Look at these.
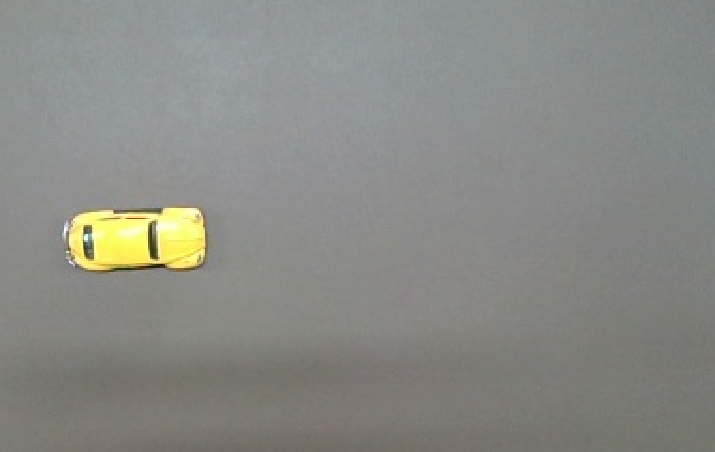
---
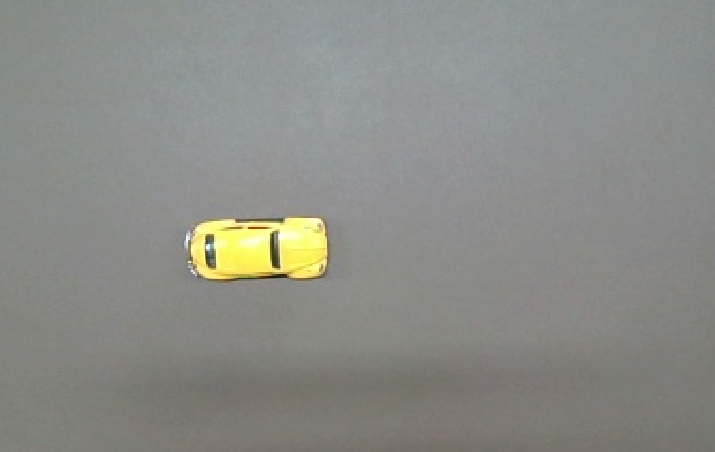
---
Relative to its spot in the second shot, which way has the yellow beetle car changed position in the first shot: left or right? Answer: left
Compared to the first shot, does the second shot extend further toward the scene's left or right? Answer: left
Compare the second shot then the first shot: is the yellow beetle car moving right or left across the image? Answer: left
